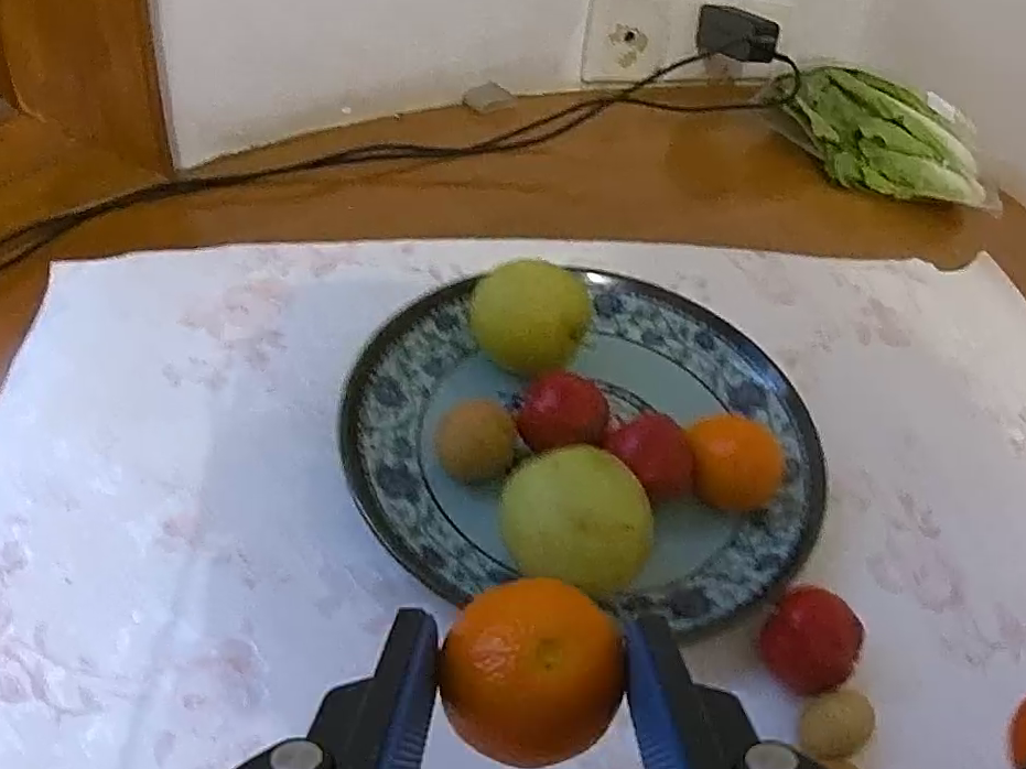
Quick check: width of the orange seen at (531, 670)? Say it as you would aloud.
Answer:
three centimetres
What's nearer the camera in this picture, the pale floral cloth seen at (158, 581) or the blue-patterned plate seen at (654, 353)?
Answer:
the pale floral cloth
Quick check: how far is the orange seen at (531, 670) from the blue-patterned plate seen at (654, 353)? Say it as you would aloud.
Answer:
twenty centimetres
